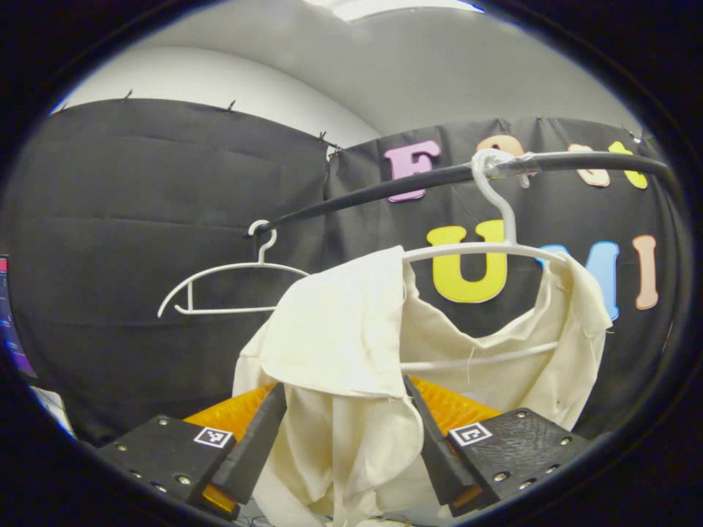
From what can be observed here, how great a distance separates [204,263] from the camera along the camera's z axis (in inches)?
28.92

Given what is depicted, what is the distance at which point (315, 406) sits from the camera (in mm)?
125

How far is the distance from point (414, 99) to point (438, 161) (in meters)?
1.467

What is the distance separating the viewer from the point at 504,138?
67.4cm

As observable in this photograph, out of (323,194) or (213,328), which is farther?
(323,194)

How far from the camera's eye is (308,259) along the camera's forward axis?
1.063 metres

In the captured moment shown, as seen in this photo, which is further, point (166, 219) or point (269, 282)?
point (269, 282)

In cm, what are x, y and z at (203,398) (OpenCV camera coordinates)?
(-57.8, 60.8, 64.0)

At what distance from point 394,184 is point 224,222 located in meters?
0.800

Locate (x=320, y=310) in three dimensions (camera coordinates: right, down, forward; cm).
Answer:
(-1.7, 3.0, 12.8)

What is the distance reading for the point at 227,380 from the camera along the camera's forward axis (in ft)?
2.384

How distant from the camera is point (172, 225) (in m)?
0.656

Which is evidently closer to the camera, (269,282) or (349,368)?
(349,368)

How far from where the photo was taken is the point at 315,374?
10.1cm

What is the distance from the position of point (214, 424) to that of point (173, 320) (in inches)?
32.11

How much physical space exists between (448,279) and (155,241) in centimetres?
104.8

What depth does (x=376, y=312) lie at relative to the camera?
11.6cm

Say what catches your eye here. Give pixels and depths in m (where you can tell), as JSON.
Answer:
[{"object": "cream shirt", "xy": [340, 381], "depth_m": 0.094}, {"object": "white hanger", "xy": [479, 249]}, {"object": "dark rail", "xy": [383, 192], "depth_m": 0.237}]
